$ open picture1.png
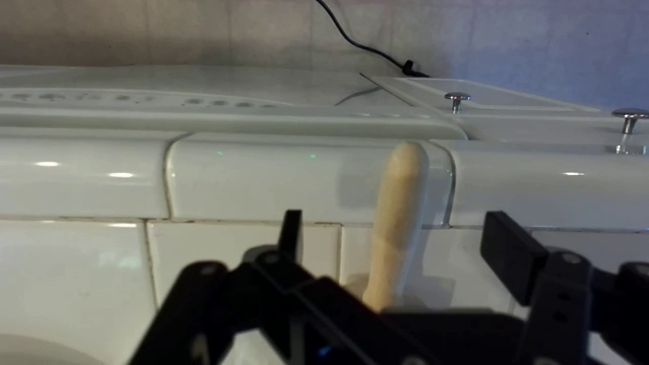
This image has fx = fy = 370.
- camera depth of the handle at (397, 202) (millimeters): 177
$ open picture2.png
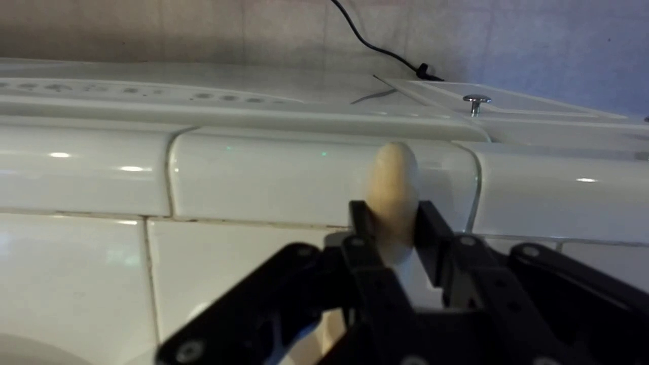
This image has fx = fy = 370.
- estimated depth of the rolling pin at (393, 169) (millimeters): 159
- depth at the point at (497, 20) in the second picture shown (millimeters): 1043
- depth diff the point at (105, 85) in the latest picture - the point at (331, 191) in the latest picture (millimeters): 154
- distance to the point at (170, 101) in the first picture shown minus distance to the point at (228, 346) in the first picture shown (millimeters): 221
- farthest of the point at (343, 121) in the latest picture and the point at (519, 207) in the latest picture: point at (343, 121) in the latest picture
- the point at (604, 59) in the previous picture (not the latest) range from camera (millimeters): 1113
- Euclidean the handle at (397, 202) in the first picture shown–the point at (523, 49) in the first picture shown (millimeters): 1145
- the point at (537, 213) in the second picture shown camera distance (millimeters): 196
